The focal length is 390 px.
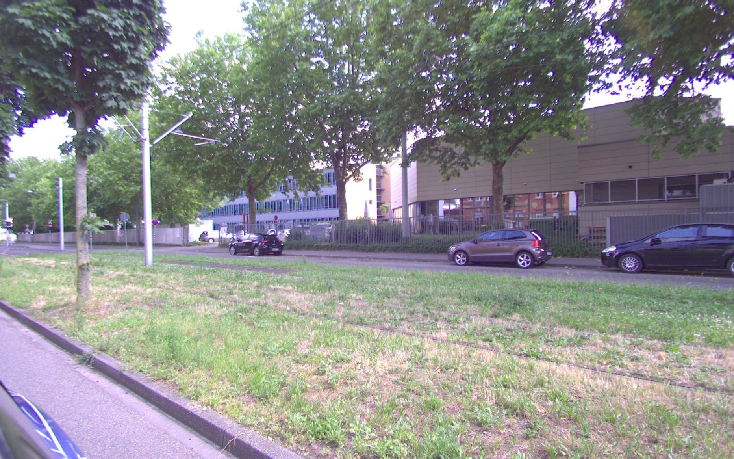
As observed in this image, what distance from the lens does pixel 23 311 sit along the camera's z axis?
749 centimetres

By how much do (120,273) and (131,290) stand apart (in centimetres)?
551

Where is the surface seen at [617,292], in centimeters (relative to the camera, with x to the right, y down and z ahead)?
(516, 126, 822)

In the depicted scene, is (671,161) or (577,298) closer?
(577,298)

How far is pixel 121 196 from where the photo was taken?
39569 millimetres

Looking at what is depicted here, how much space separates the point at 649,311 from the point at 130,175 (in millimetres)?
53353

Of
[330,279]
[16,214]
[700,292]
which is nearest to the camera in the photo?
[700,292]

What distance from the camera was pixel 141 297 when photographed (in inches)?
332

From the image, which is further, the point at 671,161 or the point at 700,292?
the point at 671,161

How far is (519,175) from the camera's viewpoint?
85.4 feet

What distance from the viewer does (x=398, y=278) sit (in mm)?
10765

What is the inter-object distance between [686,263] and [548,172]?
1447 cm

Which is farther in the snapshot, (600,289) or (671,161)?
(671,161)

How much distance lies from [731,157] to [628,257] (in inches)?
355

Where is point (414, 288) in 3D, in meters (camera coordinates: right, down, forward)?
(1.01, 1.23, 8.38)

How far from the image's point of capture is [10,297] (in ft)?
29.3

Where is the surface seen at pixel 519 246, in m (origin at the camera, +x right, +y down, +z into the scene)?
(5.51, 0.60, 14.41)

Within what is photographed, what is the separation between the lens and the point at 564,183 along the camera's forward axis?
80.1 ft

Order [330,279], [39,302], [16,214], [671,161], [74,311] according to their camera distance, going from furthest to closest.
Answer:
[16,214], [671,161], [330,279], [39,302], [74,311]

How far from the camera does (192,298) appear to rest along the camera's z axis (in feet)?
26.8

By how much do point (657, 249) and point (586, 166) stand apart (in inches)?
354

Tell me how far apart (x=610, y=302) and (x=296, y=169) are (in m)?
25.3

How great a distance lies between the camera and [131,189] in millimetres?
39461
